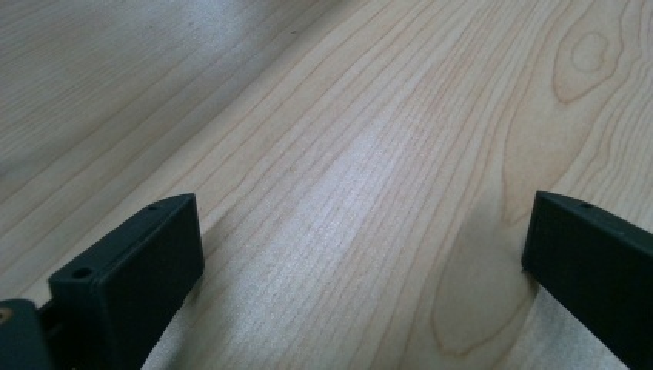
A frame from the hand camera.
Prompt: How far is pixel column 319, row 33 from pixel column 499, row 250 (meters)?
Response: Approximately 0.093 meters

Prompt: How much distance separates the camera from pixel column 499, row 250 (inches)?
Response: Approximately 3.4 inches

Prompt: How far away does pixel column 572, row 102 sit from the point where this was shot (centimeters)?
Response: Approximately 10.8 centimeters

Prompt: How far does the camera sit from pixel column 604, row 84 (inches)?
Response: Approximately 4.4 inches

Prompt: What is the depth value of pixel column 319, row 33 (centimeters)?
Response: Approximately 12.1 centimeters

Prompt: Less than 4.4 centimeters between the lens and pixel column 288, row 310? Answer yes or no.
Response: No

